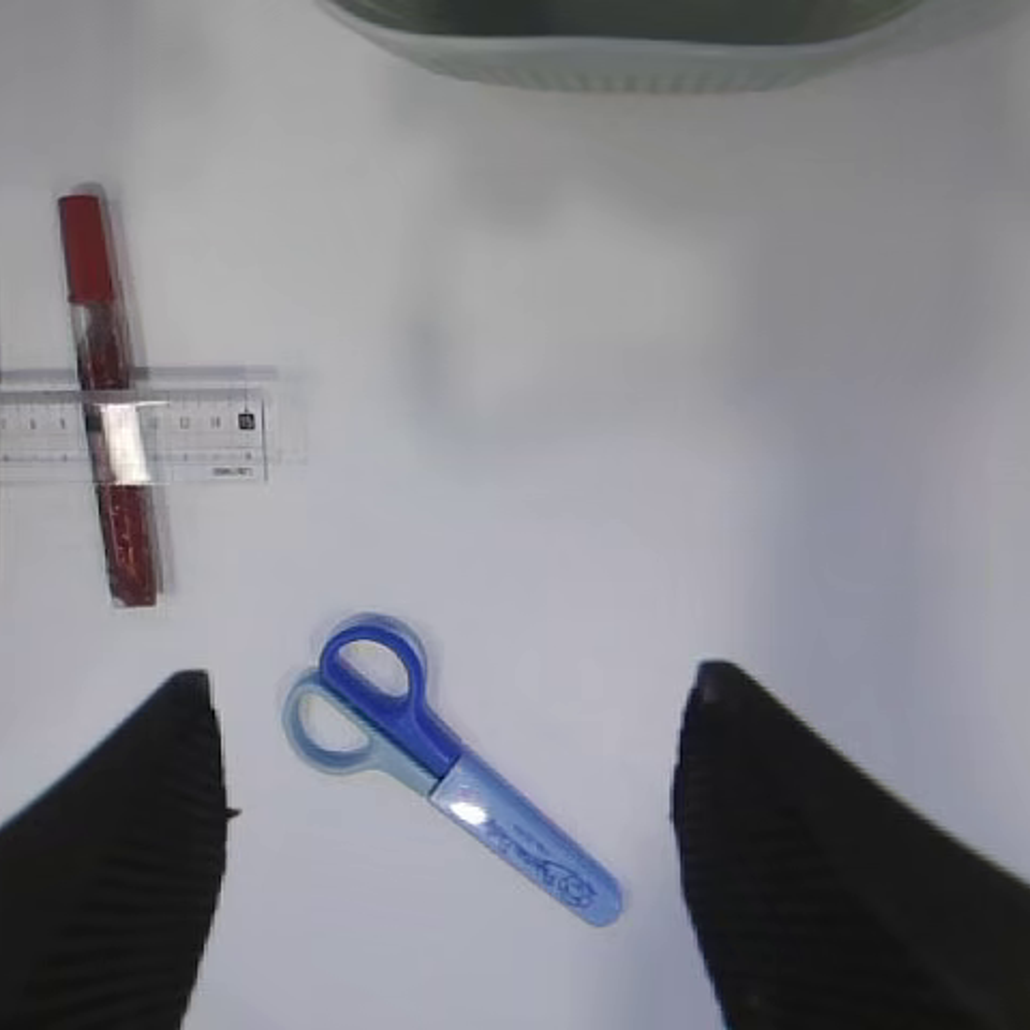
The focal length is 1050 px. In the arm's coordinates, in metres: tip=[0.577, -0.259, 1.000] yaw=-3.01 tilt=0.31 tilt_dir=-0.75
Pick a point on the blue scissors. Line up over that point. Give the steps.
Blue scissors: at (445, 760)
Where the gripper would land: (565, 435)
Error right in the image ≈ -0.035 m
Error up in the image ≈ -0.102 m
Image right, in the arm's axes = (cos(yaw), sin(yaw)) = (cos(-3.01), sin(-3.01)) = (-0.991, -0.131)
Image up, in the arm's axes = (-sin(yaw), cos(yaw)) = (0.131, -0.991)
Move = error right × image right + error up × image up = -0.035 × (-0.991, -0.131) + (-0.102) × (0.131, -0.991) = (0.021, 0.106) m
Target = tip + move = (0.577, -0.259) + (0.021, 0.106) = (0.598, -0.153) m
Length of the move = √(0.021² + 0.106²) = 0.108 m
Lined up already (within 0.02 m)? 0.108 ≥ 0.02, so no
